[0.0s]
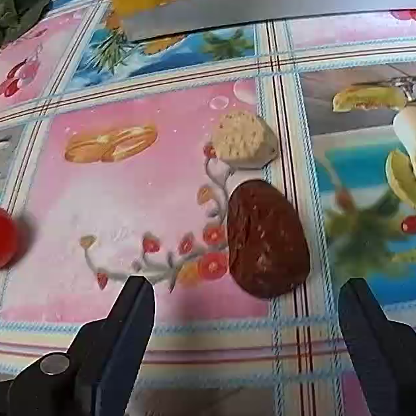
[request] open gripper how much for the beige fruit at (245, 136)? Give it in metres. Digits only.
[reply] 0.029
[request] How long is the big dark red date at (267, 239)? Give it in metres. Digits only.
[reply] 0.043
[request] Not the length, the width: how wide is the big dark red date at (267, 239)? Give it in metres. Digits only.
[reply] 0.027
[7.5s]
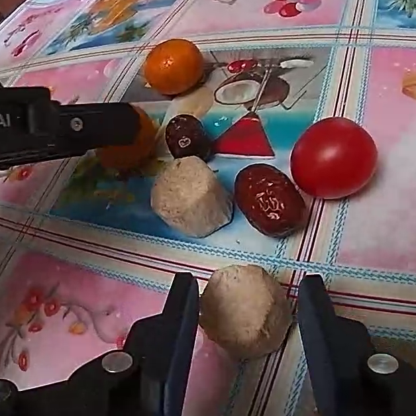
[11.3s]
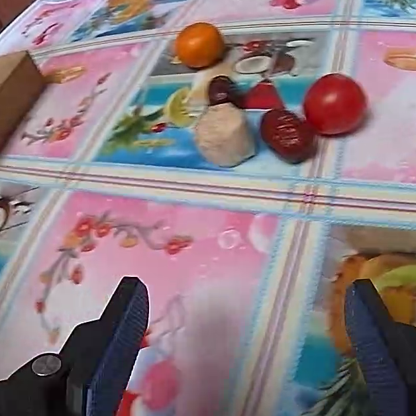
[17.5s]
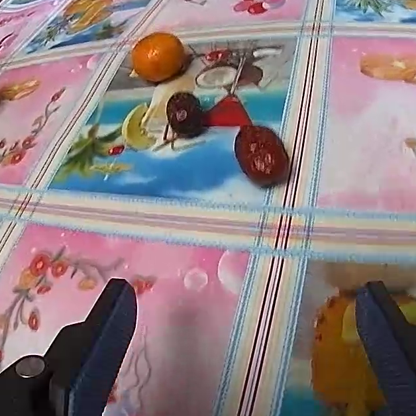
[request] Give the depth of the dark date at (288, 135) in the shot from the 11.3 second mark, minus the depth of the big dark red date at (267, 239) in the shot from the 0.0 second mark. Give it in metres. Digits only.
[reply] 0.060
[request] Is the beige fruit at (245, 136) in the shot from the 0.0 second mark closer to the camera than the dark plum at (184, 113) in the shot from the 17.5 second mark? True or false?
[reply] True.
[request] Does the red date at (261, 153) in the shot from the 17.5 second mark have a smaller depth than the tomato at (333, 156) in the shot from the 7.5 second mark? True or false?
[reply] False.
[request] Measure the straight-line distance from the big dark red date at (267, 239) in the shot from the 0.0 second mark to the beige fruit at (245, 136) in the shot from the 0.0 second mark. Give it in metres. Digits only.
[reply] 0.049
